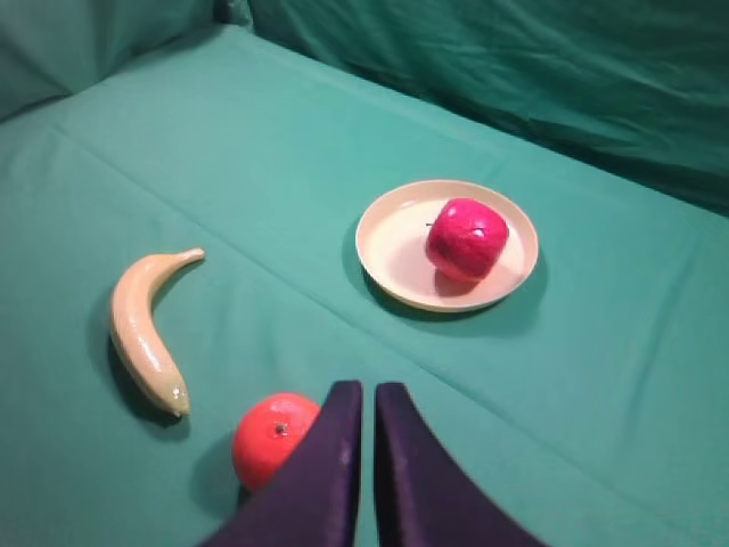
<question>More than 20 cm between the camera and the glossy crimson apple @ x=467, y=238?</question>
<answer>Yes.</answer>
<question>Ranking the shallow cream-yellow plate @ x=393, y=244 and the point at x=532, y=445 by distance from the camera, which comes out farther?</question>
<answer>The shallow cream-yellow plate @ x=393, y=244.</answer>
<question>Guess how far the point at x=617, y=437 is from the lens.</question>
<answer>44.6 cm.</answer>
<question>What is the depth separation between the point at x=456, y=247 and the point at x=592, y=145, the farther of the two?</question>
<answer>19.1 cm.</answer>
<question>Can you tell me which is farther away, the point at x=489, y=513 or the point at x=485, y=95?</question>
<answer>The point at x=485, y=95.</answer>
<question>I need the actual distance from the shallow cream-yellow plate @ x=393, y=244 to the glossy crimson apple @ x=467, y=238, not the on-screen one.</question>
<answer>11.0 cm.</answer>
<question>Report the depth value at the point at x=524, y=45.</question>
<answer>68.0 cm.</answer>
<question>Determine the distance from the point at x=489, y=513 to the point at x=485, y=95.</question>
<answer>74.3 cm.</answer>
